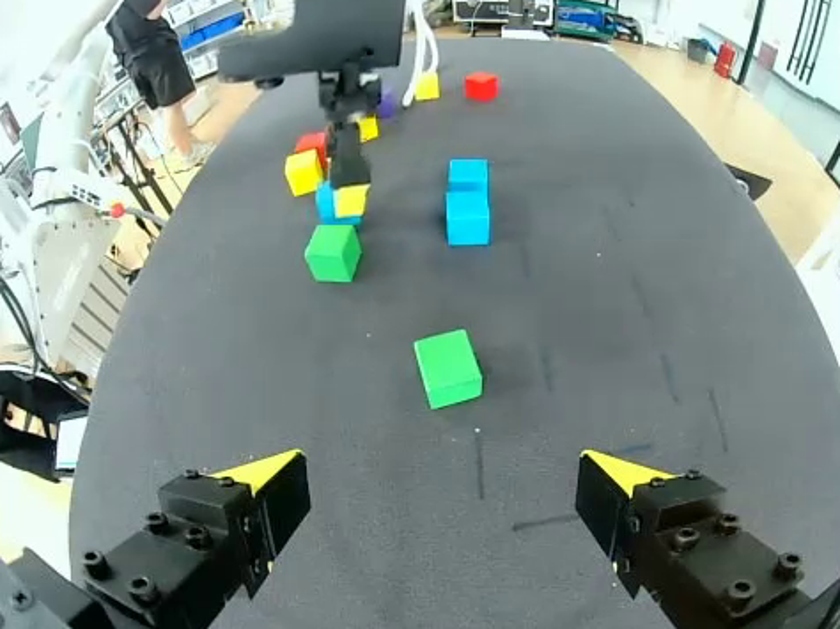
### In a mirror-image copy of this photo, is the green cube at [447, 360] to the left or right of the yellow cube at [305, 170]?
left

### If you spun the picture half a turn, which of the green cube at [447, 360] or the red cube at [482, 85] would sit lower in the frame?
the red cube

### Would the green cube at [447, 360] need a longer hook than the yellow cube at [305, 170] to pull it in to the camera?
no

### If a point cloud filter discards everything beyond a cutoff distance, which of the green cube at [447, 360] or the red cube at [482, 85] could survive while the other is cut?
the green cube

### If a divider were set up midway between the yellow cube at [305, 170] and the green cube at [447, 360], which compartment would the green cube at [447, 360] end up in, from the camera's view: right or left?
right

### Reading the picture upward from its lower edge, which comes last, the red cube at [482, 85] or the green cube at [447, 360]?
the red cube

